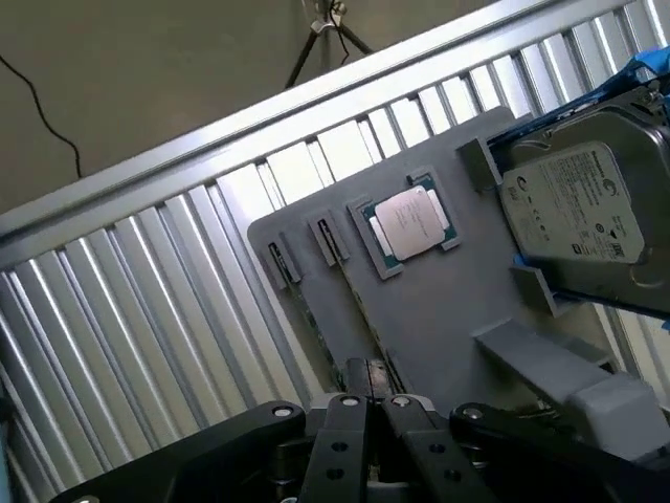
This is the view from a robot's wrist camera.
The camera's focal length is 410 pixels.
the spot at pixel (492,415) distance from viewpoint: 10.2 cm
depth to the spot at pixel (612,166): 17.4 cm
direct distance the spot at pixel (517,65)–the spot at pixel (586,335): 20.8 cm
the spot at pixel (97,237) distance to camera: 30.1 cm
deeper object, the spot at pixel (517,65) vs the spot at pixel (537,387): the spot at pixel (517,65)
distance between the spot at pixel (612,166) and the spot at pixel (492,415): 13.3 cm
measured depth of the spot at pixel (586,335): 30.6 cm
